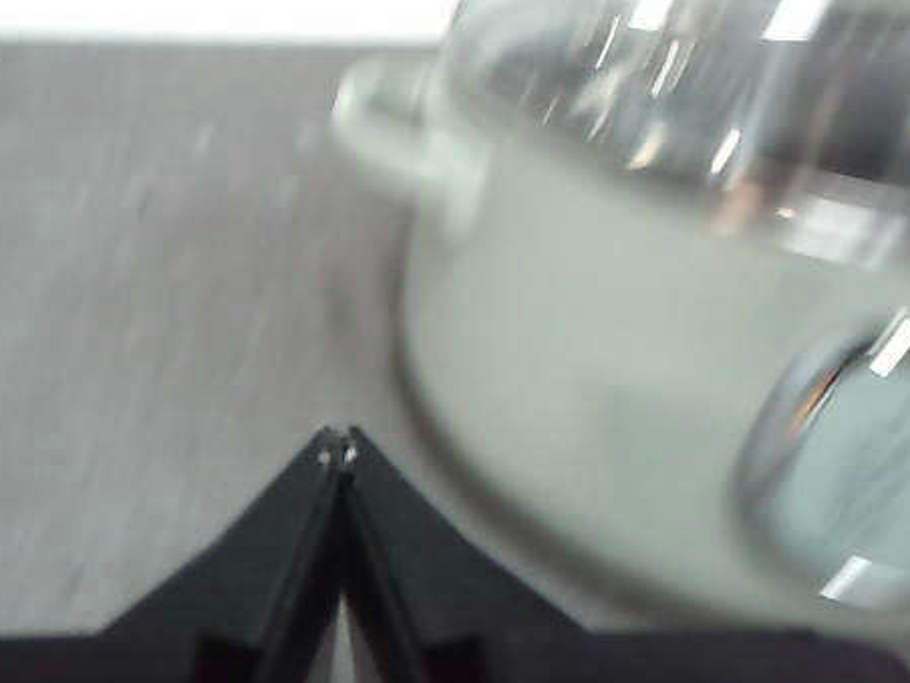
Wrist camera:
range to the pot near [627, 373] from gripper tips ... 13.3 cm
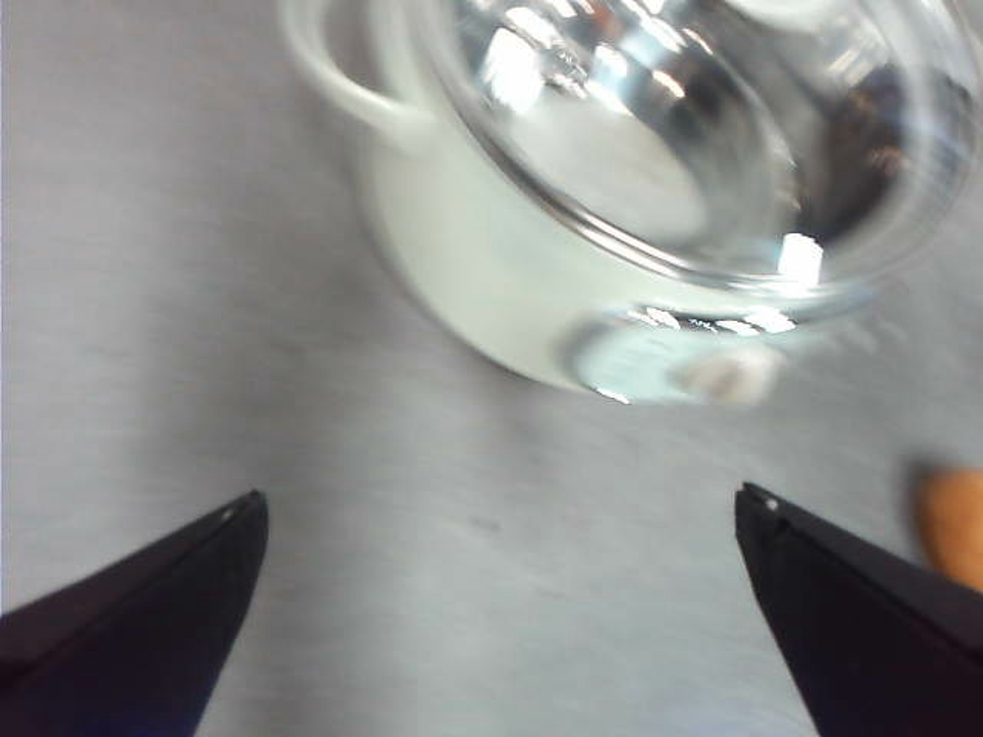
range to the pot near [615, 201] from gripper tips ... 28.8 cm
